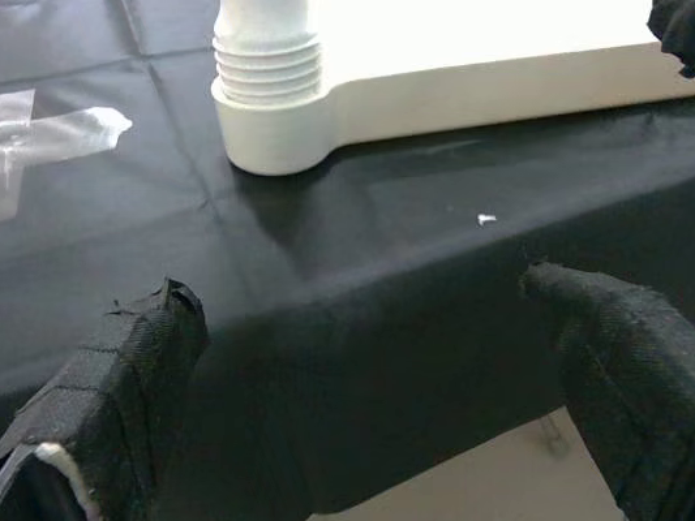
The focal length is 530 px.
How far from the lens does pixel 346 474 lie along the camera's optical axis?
8.83 inches

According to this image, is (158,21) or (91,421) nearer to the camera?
(91,421)

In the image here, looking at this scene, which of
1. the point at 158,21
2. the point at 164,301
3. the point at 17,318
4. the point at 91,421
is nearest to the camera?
the point at 91,421

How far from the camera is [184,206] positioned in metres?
0.235

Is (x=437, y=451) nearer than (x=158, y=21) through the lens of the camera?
Yes

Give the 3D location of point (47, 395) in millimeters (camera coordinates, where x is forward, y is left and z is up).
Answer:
(65, 37, -17)

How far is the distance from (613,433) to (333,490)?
0.171 m

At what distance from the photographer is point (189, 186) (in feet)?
0.810

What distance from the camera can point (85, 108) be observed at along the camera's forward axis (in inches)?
12.27

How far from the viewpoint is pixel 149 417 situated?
0.253 ft

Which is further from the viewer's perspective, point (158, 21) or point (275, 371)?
point (158, 21)

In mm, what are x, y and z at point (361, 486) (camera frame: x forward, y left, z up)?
(232, -6, -98)

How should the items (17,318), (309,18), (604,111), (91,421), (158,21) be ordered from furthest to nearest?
(158,21), (604,111), (309,18), (17,318), (91,421)

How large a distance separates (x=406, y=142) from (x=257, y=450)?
16.4 centimetres

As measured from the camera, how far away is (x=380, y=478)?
234 mm

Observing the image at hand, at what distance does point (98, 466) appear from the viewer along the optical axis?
0.064m

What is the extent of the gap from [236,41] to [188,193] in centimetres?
7.2

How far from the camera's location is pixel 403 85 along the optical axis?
25.4 cm

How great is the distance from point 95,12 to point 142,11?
4.4 centimetres

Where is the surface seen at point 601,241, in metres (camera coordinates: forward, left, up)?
(0.227, -0.108, 0.008)

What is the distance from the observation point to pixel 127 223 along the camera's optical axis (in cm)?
22.6

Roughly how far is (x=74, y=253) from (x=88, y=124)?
12.0 cm

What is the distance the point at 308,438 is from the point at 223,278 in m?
0.070
